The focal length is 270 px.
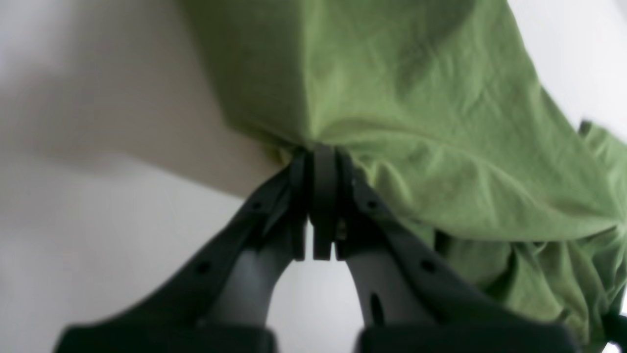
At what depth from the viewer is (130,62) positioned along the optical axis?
141mm

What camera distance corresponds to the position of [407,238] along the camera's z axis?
0.07m

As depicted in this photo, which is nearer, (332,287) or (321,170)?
(321,170)

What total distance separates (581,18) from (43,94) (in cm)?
50.0

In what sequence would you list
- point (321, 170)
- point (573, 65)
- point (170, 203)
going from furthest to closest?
point (573, 65) → point (170, 203) → point (321, 170)

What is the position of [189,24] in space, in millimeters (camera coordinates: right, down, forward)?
(-75, -90, 153)

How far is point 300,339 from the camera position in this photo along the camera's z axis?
0.17m

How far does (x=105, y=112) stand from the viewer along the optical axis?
135 millimetres

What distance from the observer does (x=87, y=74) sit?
13.3 cm

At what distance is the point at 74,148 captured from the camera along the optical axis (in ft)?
0.42

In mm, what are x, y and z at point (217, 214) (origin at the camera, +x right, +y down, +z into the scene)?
(-59, 20, 154)

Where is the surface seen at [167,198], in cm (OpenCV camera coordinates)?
(-8.2, 1.0, 14.5)

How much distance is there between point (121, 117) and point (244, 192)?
0.243 ft

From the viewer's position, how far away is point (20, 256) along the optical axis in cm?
12.1

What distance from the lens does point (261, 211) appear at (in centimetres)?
8.2

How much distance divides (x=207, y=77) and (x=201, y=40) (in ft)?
0.07

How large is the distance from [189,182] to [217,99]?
0.05 m

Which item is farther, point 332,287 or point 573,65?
point 573,65

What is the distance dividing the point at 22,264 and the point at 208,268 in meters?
0.13

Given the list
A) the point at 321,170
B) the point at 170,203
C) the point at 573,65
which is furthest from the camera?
the point at 573,65

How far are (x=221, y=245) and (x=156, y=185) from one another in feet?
0.32

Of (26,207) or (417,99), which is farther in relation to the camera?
(417,99)

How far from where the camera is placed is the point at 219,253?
65 mm
